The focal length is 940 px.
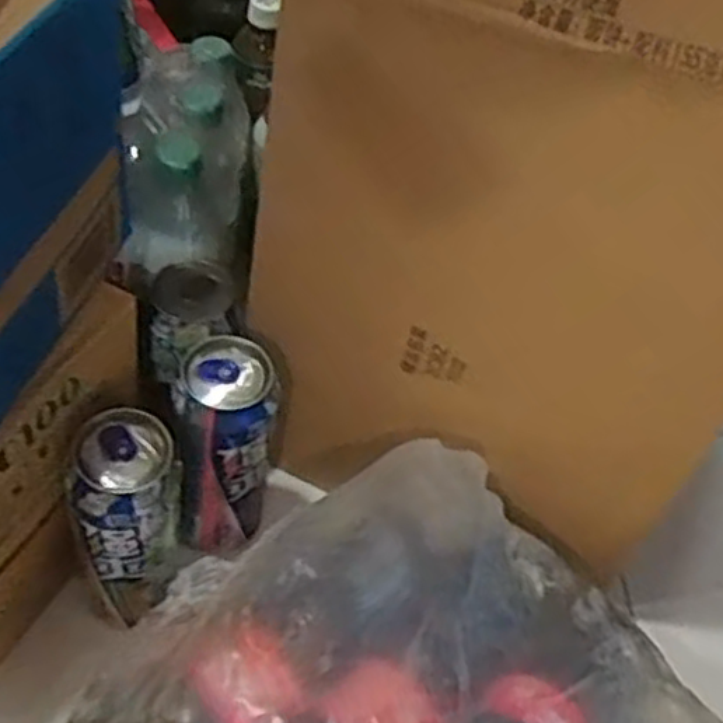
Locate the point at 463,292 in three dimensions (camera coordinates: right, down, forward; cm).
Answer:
(5.3, -3.8, 51.9)

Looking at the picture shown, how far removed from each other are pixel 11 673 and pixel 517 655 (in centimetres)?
30.5

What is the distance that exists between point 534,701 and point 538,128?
280 millimetres

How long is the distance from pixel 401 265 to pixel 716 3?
0.206 m

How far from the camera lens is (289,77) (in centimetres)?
43.7

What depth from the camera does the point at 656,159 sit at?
44.7 centimetres

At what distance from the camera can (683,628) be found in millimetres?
693

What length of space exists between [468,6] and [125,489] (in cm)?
29.5

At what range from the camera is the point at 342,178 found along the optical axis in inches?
18.89

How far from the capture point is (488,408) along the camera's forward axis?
559 millimetres

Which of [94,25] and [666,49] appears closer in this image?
[666,49]

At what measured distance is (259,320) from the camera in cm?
59.7

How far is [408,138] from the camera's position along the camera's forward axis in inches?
18.08

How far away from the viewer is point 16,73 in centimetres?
36.1

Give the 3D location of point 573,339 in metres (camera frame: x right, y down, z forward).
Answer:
(0.110, -0.013, 0.521)

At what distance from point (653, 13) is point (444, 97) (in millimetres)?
104

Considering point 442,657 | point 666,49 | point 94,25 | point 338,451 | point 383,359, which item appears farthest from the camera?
point 338,451

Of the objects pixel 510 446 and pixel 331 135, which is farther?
pixel 510 446

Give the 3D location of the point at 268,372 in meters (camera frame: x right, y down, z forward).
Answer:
(-0.056, 0.006, 0.556)

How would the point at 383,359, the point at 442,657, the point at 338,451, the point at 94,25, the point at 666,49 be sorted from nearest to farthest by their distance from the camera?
the point at 666,49, the point at 94,25, the point at 442,657, the point at 383,359, the point at 338,451

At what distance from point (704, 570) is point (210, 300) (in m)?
0.400

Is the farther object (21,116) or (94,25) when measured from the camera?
(94,25)

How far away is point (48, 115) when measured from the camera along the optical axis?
1.317 feet
